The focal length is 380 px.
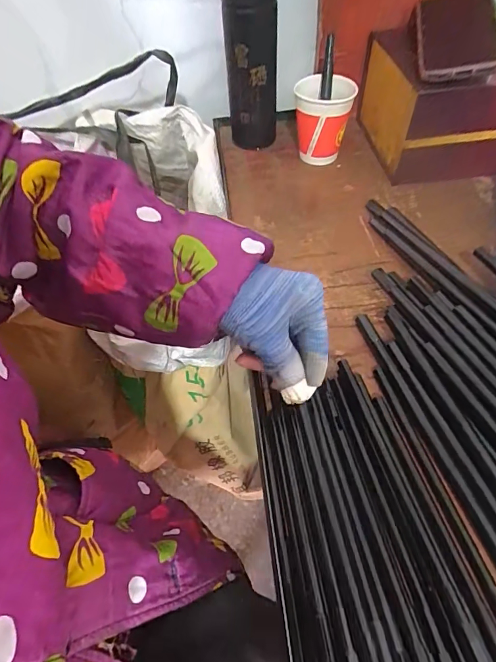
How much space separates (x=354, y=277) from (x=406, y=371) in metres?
0.117

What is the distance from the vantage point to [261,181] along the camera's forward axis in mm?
500

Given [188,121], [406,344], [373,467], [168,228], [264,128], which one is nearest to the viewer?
[168,228]

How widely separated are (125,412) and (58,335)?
0.699ft

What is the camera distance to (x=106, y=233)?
253 millimetres

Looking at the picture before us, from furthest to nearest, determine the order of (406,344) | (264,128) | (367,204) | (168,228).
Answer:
1. (264,128)
2. (367,204)
3. (406,344)
4. (168,228)

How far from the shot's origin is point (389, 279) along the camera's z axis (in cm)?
37.0

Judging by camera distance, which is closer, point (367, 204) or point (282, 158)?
point (367, 204)

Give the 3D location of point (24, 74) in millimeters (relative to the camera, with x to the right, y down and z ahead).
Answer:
(-296, -340, 506)

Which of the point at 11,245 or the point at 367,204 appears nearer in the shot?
the point at 11,245

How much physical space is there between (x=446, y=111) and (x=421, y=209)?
104 millimetres

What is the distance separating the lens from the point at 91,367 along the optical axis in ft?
1.729

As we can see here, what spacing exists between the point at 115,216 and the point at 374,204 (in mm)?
321

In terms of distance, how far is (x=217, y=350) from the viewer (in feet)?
1.488

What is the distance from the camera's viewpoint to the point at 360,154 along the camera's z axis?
529 millimetres

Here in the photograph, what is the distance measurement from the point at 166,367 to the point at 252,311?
0.233 metres

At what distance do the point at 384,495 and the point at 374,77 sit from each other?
573 mm

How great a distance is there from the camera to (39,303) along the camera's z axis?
0.318m

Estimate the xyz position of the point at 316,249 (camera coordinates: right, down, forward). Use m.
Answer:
(0.076, -0.091, 0.425)

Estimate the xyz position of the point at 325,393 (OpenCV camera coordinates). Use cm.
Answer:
(6.1, 4.9, 30.2)

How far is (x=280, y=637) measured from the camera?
356 mm

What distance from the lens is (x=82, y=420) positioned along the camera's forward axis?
551 millimetres

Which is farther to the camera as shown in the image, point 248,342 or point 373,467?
point 373,467
